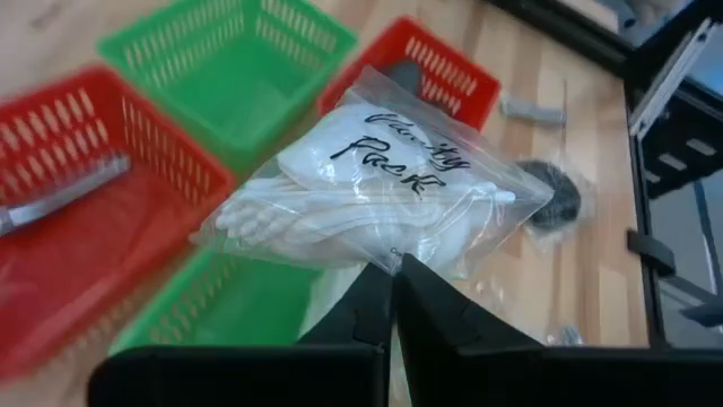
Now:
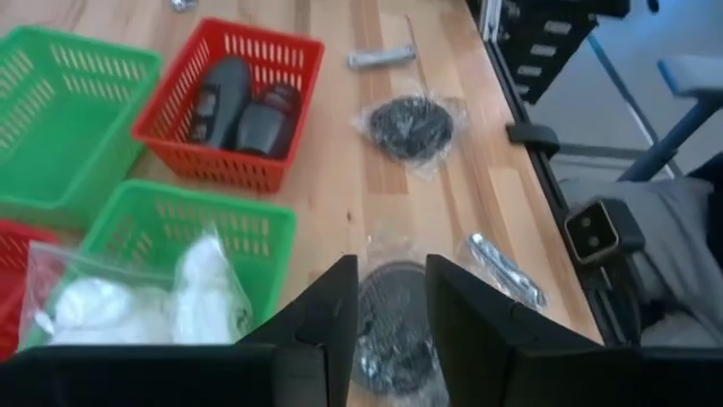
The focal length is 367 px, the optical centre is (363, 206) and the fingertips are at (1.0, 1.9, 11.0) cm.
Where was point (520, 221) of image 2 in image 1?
[615, 330]
